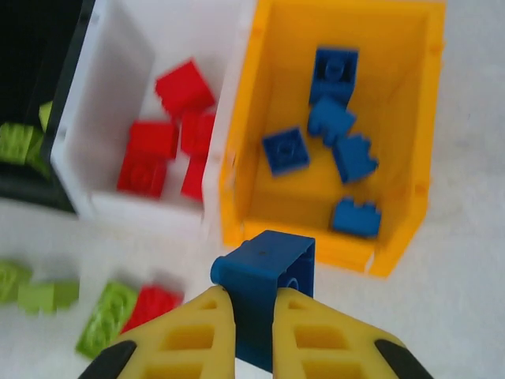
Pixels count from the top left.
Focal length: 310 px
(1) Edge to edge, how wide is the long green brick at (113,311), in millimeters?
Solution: Roughly 29 mm.
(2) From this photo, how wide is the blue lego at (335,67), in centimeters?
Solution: Roughly 3.1 cm.
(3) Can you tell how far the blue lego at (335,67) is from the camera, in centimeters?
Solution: Roughly 23.3 cm.
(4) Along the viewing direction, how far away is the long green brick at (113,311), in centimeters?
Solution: Roughly 25.5 cm.
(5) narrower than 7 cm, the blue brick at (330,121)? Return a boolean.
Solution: True
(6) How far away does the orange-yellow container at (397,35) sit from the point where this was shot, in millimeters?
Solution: Roughly 217 mm.
